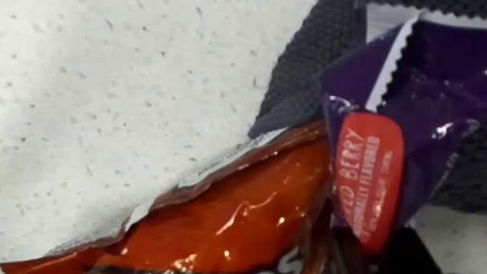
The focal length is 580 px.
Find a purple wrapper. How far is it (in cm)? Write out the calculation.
Pixel: (441, 98)
Edge pixels: (334, 191), (469, 17)
Size in the image = sqrt((469 - 334)**2 + (191 - 17)**2) = 220 px
True size ~ 5.2 cm
Distance from the camera = focal length * true size / size in the image = 580 * 5.2 / 220 = 13.7 cm
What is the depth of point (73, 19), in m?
0.208
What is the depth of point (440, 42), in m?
0.136
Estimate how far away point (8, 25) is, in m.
0.211
